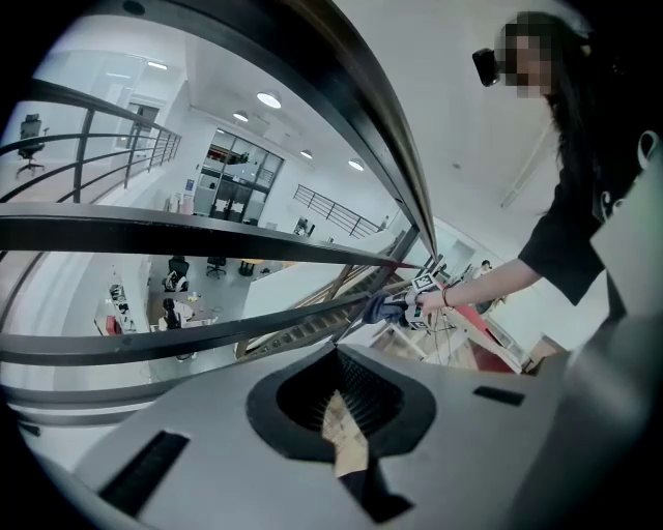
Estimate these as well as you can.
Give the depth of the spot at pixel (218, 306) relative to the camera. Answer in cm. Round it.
368 cm or so.
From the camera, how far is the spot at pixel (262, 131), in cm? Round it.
Looks like 467 cm.
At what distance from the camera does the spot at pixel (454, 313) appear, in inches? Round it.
22 in or so.
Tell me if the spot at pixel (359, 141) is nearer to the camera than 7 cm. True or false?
false
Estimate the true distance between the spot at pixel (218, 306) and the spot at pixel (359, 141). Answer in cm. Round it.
499 cm
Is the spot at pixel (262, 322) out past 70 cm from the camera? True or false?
false
